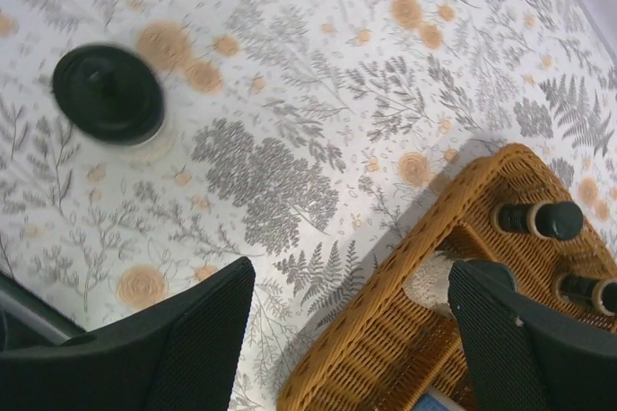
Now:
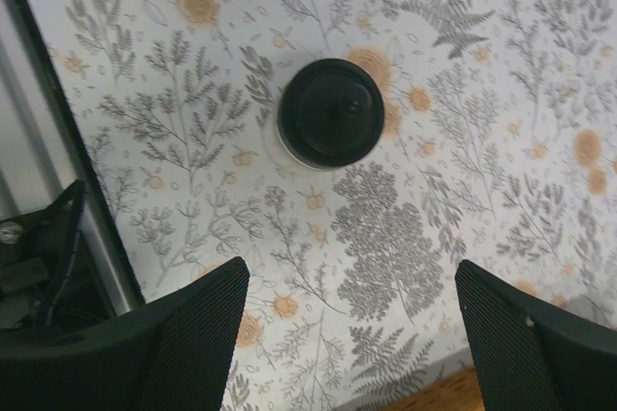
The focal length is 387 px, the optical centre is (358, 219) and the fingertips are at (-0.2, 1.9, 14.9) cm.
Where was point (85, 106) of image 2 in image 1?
out of view
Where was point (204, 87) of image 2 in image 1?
[23, 130]
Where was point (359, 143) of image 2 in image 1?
[148, 103]
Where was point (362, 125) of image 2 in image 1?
[139, 87]
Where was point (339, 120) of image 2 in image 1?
[115, 94]
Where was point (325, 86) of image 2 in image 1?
[83, 76]
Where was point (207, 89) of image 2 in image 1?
[27, 130]
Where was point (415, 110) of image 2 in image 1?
[228, 56]
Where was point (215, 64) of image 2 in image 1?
[20, 105]
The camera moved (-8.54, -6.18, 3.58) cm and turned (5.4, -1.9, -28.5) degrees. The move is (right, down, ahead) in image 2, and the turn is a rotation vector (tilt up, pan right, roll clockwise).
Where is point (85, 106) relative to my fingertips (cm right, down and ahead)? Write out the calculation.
In image 1: out of view, so can't triangulate
Estimated depth ≈ 27.4 cm
Right of the camera ≈ -19.6 cm
Down from the camera ≈ -8.1 cm
Offset = (right, down, depth) − fingertips = (-19.6, -8.1, 27.4) − (-0.2, 1.9, 14.9) = (-19.4, -10.0, 12.5) cm
Would closing now pinch that exact spot? no
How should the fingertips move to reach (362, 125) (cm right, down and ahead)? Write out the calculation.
In image 1: (139, 87)
Lens distortion: small
Without the rotation = (139, 87) rotated by (-5.4, 1.9, 28.5) degrees = (239, 47)
Shift in x = 239 − 362 = -123 px
Pixels from centre = 239 − 358 = -119 px
Depth = (focal length × move right − pixels from centre × move ahead) ÷ shift = (387 × (-8.54) − (-119) × 3.58) ÷ (-123) = (-3304.98 − (-426.02)) ÷ (-123) = -2878.96 ÷ (-123) = 23.4 cm
Right of the camera = (x − centre x) × depth ÷ focal length = (362 − 358) × 23.4 ÷ 387 = 0.2 cm
Down from the camera = (y − centre y) × depth ÷ focal length = (125 − 219) × 23.4 ÷ 387 = -5.7 cm
Offset = (right, down, depth) − fingertips = (0.2, -5.7, 23.4) − (-0.2, 1.9, 14.9) = (0.4, -7.6, 8.5) cm
Would closing now pinch that exact spot? no
